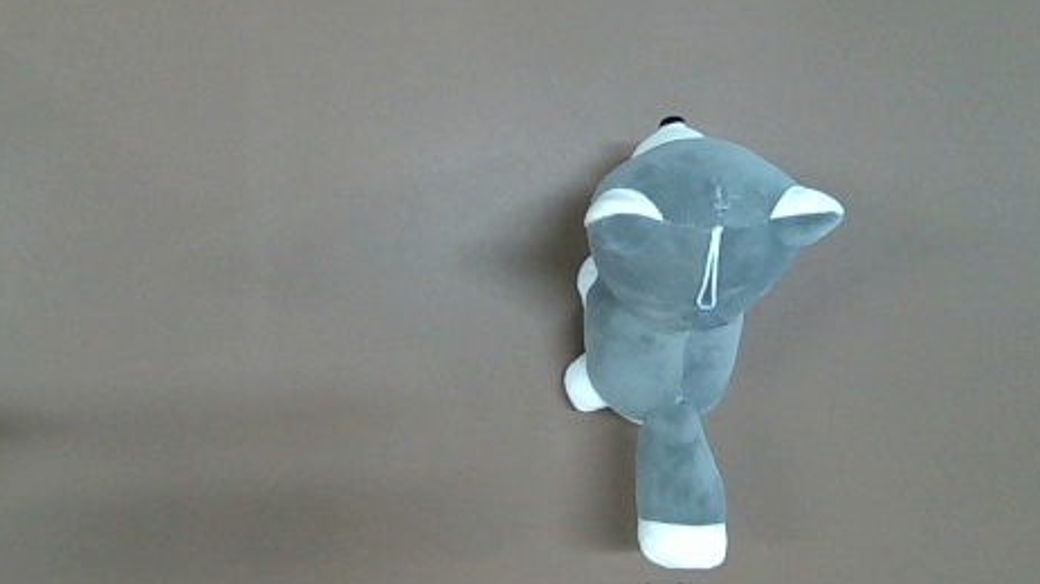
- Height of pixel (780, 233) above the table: 153 mm.
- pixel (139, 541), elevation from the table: 0 mm.
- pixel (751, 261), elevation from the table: 146 mm.
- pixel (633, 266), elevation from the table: 138 mm.
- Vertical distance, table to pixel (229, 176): 0 mm.
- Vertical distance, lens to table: 618 mm.
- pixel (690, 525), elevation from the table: 108 mm.
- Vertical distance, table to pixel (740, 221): 155 mm.
